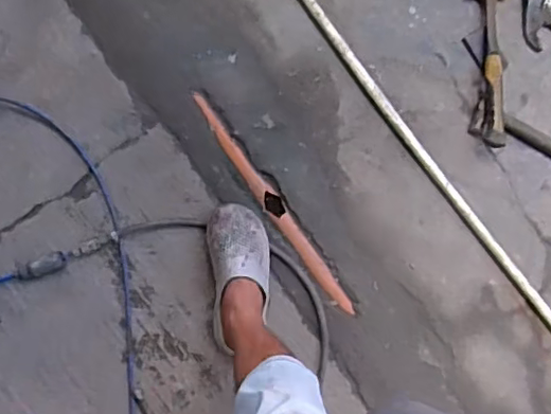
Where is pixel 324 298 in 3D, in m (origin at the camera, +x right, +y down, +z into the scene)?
(0.098, 0.182, 1.239)

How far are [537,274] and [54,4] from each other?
3.721ft

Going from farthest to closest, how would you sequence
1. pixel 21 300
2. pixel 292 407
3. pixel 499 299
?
pixel 499 299
pixel 21 300
pixel 292 407

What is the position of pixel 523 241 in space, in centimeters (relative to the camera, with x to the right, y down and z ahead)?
(52.7, 7.5, 133.9)

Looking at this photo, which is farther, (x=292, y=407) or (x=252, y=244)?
(x=252, y=244)

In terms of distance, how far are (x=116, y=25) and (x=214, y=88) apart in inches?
9.16

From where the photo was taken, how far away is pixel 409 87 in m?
1.350

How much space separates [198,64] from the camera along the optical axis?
49.07 inches

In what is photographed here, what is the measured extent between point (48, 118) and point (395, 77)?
71.6 centimetres

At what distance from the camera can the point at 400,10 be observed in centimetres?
136.5

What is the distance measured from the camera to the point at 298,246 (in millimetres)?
1249

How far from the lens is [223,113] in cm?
124.5

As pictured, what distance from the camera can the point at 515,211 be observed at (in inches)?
53.07

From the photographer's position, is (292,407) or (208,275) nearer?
(292,407)

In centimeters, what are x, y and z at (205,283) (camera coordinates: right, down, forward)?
(-13.8, 14.9, 121.0)

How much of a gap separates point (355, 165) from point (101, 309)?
0.587 meters

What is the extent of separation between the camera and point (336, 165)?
1.289m

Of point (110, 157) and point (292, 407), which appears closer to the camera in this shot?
point (292, 407)

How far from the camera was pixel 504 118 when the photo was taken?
1.342m

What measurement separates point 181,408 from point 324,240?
0.433 m

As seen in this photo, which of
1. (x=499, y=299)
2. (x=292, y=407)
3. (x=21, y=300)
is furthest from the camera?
(x=499, y=299)

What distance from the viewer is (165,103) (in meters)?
1.239

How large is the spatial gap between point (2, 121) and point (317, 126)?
24.38 inches
